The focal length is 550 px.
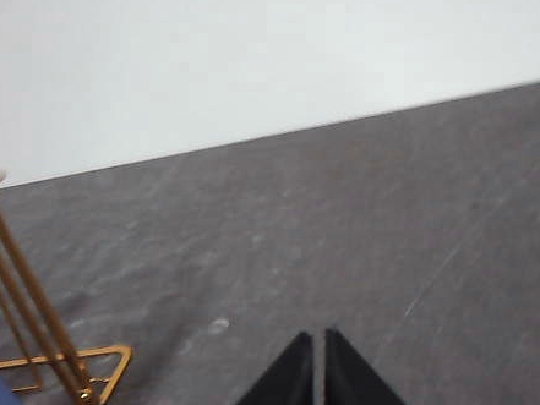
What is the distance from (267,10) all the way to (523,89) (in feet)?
1.059

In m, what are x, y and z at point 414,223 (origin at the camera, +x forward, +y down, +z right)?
(0.439, 0.017, 0.117)

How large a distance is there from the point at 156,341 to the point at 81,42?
1.543 ft

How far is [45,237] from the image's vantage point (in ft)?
2.019

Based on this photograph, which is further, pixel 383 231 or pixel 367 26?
pixel 367 26

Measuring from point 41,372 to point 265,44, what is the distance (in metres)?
0.454

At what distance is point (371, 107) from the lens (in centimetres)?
70.1

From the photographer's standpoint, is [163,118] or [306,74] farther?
[163,118]

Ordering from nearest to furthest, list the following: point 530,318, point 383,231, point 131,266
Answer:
point 530,318 → point 383,231 → point 131,266

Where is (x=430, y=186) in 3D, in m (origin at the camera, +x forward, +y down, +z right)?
(0.488, -0.015, 0.144)

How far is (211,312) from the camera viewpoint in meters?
0.406

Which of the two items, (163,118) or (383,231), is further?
(163,118)

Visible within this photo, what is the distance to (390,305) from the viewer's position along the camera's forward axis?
1.170 feet

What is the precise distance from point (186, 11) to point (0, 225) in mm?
462

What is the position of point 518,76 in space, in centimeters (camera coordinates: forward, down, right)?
(65.6, -15.4, 30.2)

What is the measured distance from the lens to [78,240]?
0.585 m

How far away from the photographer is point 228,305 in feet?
1.338

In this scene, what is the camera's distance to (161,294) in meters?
0.448

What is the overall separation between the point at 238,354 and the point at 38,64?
54.9 cm

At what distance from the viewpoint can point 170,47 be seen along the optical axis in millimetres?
706

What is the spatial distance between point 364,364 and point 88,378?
0.911 ft

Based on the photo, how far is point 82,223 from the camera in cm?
62.5

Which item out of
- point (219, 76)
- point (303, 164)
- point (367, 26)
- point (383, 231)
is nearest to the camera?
point (383, 231)
